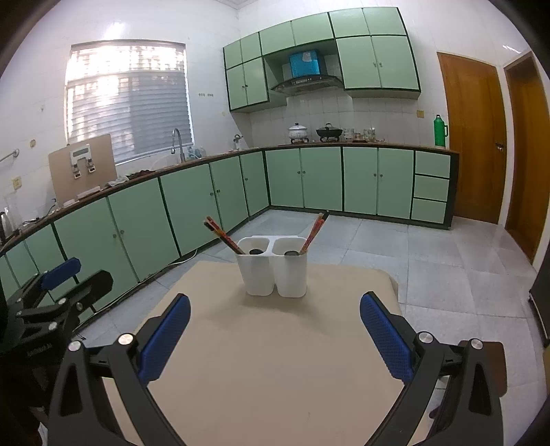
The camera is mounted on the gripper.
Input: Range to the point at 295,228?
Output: Around 6.7ft.
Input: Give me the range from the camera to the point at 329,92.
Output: Estimated at 7.0ft.
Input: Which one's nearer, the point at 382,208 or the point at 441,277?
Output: The point at 441,277 sits closer.
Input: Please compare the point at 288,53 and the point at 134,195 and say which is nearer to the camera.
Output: The point at 134,195.
